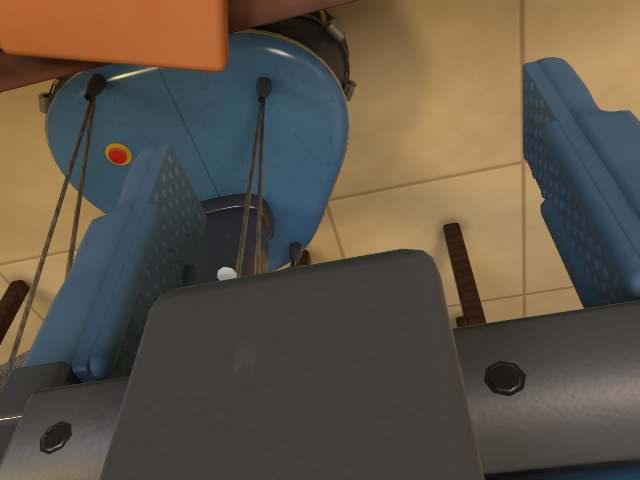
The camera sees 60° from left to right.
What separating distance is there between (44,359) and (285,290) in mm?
69

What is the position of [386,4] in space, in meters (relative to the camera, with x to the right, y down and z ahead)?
(0.133, -0.471, 1.107)

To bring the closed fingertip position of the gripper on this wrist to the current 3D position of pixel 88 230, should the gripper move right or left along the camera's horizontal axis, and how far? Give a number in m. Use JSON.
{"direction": "left", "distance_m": 0.063}

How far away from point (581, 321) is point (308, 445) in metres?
0.044

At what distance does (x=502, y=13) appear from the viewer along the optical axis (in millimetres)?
1117

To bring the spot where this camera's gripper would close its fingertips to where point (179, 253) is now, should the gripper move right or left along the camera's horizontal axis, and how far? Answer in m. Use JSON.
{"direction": "left", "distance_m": 0.045}

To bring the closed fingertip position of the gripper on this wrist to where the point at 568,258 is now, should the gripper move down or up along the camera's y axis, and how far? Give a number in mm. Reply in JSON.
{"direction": "down", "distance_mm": 30}

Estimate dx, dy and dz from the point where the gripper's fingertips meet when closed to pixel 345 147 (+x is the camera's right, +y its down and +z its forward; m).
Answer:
(0.040, -0.147, 0.881)

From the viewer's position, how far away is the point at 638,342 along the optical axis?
0.066m

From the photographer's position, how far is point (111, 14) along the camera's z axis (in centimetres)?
32.7

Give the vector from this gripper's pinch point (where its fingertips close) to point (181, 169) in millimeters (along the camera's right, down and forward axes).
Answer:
(-48, 6, 3)

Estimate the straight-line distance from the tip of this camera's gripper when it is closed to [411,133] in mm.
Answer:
1192

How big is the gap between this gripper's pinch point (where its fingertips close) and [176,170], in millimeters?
48

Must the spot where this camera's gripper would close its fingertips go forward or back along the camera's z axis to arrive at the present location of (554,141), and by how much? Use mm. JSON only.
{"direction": "back", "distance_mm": 41}

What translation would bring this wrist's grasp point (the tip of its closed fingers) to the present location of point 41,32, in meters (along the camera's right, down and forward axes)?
(-0.176, -0.099, 0.179)

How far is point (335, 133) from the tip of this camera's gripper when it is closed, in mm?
859

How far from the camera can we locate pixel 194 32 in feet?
1.096

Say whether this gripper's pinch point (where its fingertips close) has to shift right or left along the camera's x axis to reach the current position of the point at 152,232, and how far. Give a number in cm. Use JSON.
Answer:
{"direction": "left", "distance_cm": 4.7}

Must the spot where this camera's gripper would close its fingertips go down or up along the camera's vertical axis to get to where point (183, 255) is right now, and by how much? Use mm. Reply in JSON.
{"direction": "down", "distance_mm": 30}

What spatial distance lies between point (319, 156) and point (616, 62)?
69.3 cm
